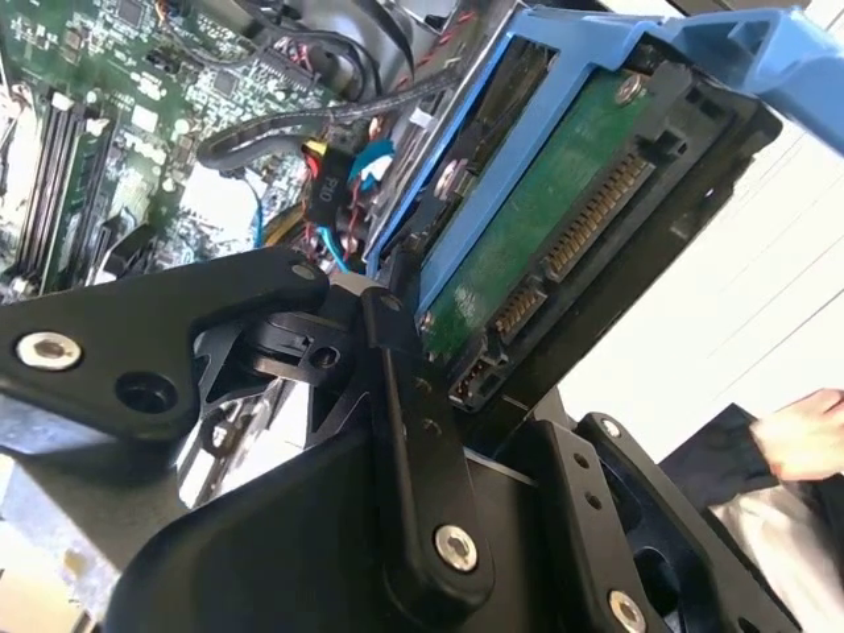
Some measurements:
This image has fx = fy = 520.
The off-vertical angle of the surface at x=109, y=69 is 86°.
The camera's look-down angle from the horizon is 57°.
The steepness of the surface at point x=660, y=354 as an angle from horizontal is 0°.
